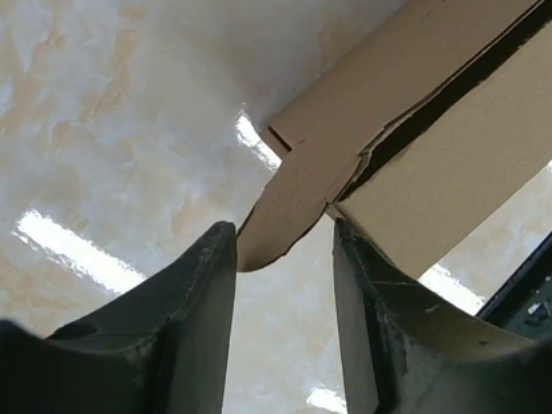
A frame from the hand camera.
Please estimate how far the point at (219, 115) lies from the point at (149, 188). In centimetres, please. 5.0 centimetres
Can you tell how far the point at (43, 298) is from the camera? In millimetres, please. 265 millimetres
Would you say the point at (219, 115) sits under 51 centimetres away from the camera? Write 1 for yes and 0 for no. 1
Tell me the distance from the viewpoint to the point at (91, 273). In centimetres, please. 26.6 centimetres
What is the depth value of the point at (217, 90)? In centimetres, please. 24.7 centimetres
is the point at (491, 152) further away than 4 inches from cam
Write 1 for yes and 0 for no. 1
